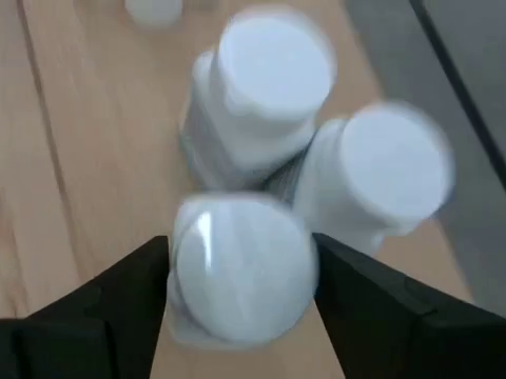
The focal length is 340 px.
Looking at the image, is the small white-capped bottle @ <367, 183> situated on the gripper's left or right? right
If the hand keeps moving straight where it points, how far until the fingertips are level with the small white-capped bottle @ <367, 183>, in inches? 0.4
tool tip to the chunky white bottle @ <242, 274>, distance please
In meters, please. 0.022
